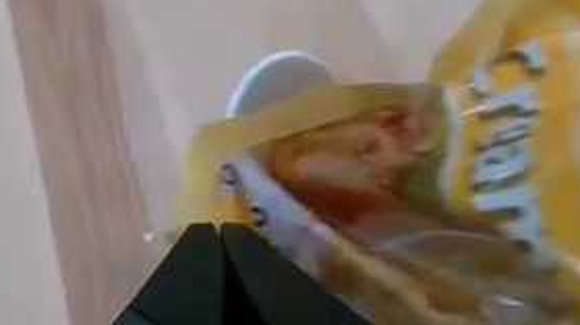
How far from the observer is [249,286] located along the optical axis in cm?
8.2

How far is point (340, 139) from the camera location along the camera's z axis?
0.404ft

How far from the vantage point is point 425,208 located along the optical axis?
11.6 centimetres

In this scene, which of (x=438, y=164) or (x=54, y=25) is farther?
(x=54, y=25)

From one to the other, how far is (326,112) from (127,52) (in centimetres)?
12.6

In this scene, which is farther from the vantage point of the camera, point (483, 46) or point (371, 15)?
point (371, 15)

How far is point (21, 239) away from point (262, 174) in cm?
10.2

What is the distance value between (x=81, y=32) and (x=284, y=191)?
0.461 ft

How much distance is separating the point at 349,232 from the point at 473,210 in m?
0.02

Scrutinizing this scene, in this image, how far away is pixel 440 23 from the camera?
265mm

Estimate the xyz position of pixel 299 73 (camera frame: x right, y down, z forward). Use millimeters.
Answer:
(2, -20, 157)

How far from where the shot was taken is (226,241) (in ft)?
0.32

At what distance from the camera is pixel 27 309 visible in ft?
0.60

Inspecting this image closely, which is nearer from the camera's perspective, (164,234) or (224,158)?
(224,158)

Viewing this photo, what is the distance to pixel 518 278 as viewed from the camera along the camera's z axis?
109mm

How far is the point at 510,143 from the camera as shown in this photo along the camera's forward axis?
0.361ft

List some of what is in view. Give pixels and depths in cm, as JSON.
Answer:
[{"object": "yellow packets", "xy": [516, 181], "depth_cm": 10.8}]

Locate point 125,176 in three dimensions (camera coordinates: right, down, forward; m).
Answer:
(-0.052, 0.005, 0.208)
